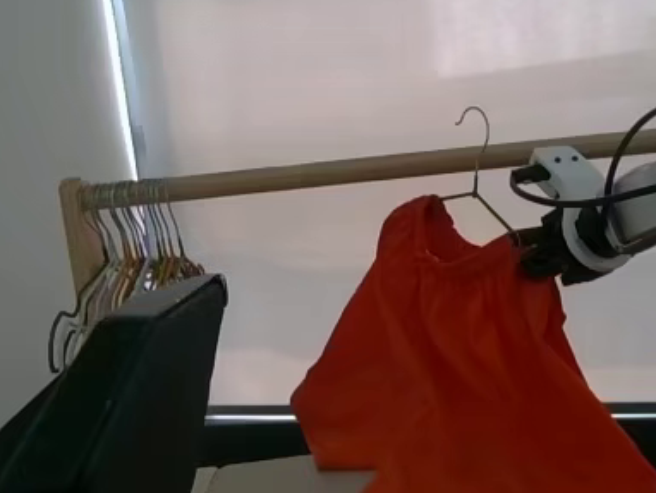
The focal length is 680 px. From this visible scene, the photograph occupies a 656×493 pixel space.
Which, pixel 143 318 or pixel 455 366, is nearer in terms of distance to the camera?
pixel 143 318

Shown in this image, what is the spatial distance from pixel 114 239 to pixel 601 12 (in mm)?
1009

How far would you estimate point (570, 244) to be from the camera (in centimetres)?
54.4

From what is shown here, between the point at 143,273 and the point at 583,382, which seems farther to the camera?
the point at 143,273

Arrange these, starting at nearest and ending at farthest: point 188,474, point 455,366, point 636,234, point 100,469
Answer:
point 100,469
point 188,474
point 636,234
point 455,366

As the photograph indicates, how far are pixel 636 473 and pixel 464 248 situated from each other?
29.2 centimetres

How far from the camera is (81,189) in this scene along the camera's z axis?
2.543 ft

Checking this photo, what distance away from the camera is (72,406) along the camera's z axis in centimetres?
6.9

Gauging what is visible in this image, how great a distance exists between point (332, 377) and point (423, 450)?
17.1 centimetres

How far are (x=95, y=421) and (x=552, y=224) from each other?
21.28 inches

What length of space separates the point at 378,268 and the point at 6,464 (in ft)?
2.35

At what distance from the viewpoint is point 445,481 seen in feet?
2.05

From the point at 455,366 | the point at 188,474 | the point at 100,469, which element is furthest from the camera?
the point at 455,366

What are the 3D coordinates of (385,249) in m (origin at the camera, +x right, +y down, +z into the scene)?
(0.066, 0.004, 0.778)

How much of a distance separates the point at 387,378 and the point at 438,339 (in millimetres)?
93

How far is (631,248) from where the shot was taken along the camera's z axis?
0.51 meters

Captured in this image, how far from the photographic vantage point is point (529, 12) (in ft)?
4.25

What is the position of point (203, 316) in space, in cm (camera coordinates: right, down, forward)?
(-1.7, 1.0, 9.6)

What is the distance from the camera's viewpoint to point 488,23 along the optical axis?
4.315 feet

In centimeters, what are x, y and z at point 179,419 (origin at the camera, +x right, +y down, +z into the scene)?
(-1.8, 2.1, 8.4)

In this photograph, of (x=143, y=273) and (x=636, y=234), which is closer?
(x=636, y=234)

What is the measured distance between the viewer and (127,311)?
3.35 inches

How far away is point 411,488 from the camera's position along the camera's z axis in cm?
62.1
